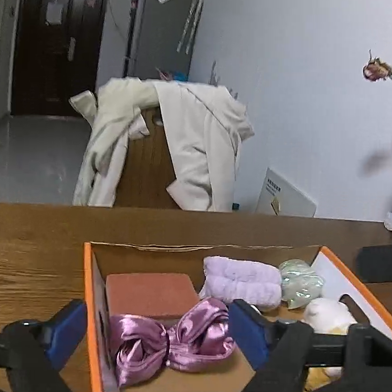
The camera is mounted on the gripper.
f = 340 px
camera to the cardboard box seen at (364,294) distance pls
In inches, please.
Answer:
14.8 in
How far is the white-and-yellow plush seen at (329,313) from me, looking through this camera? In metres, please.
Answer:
0.359 m
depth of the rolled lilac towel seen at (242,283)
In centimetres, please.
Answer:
38.7 cm
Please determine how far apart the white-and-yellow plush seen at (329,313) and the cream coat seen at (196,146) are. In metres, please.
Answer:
0.822 m
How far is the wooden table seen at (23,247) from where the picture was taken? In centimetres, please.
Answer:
42.9 cm
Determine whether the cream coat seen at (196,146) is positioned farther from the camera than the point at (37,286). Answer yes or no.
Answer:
Yes
